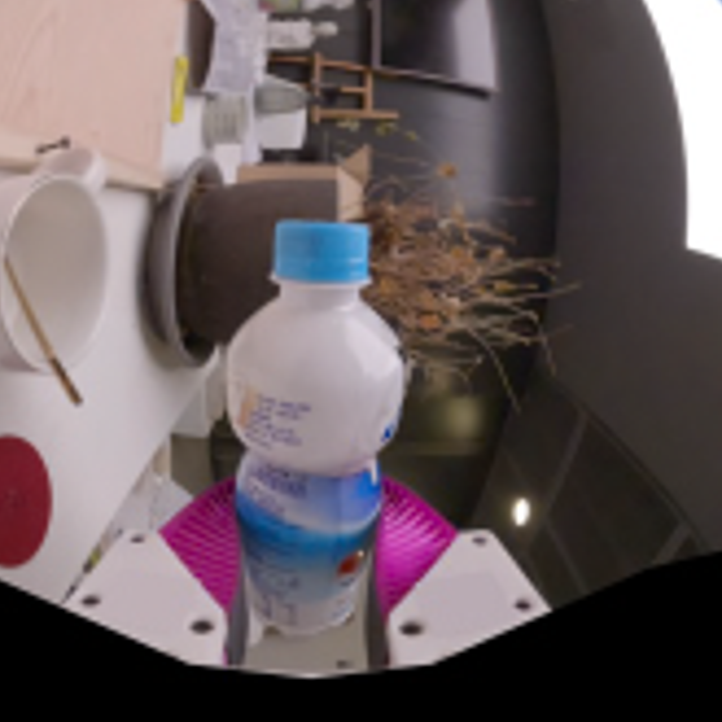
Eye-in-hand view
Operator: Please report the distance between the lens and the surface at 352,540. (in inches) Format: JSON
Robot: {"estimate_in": 4.6}
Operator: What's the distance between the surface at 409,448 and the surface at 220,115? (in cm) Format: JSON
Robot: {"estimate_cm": 322.8}
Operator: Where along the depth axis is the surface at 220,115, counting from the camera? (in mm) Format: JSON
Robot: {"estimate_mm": 446}
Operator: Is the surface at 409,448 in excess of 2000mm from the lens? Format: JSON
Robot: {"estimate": true}
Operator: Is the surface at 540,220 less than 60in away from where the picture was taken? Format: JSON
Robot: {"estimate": false}
